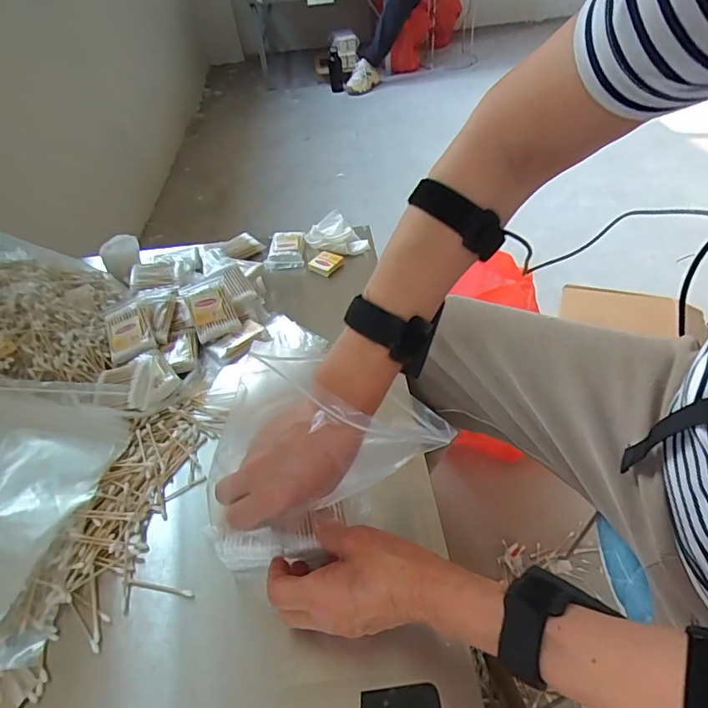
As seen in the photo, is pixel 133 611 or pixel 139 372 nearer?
pixel 133 611

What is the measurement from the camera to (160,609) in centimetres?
42.0

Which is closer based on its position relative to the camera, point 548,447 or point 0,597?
point 0,597

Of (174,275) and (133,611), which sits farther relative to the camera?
(174,275)

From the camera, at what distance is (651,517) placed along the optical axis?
38.2 cm

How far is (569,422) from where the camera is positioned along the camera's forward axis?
1.564 ft

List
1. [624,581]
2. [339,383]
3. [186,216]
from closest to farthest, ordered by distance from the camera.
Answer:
[339,383] → [624,581] → [186,216]

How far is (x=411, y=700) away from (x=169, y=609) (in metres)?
0.22

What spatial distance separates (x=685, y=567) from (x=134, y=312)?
63.6 centimetres

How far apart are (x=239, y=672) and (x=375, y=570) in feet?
0.51

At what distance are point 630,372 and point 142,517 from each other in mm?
500

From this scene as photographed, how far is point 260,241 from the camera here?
31.81 inches

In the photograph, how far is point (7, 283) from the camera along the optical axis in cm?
60.7

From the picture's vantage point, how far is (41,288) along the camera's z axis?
2.023ft

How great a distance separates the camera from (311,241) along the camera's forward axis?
79.8 centimetres

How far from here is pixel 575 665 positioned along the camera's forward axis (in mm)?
260

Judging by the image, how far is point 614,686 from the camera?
247mm

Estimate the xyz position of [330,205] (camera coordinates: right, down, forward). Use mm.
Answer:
(-100, -623, 2009)

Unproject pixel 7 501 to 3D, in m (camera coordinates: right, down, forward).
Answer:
(-0.332, 0.141, 0.458)

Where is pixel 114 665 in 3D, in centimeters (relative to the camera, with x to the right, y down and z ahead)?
(-19.6, 25.6, 39.2)

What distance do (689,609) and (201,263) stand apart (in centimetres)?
73.6

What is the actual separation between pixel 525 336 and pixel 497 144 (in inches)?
11.22

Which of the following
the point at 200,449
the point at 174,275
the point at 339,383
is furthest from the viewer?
the point at 174,275
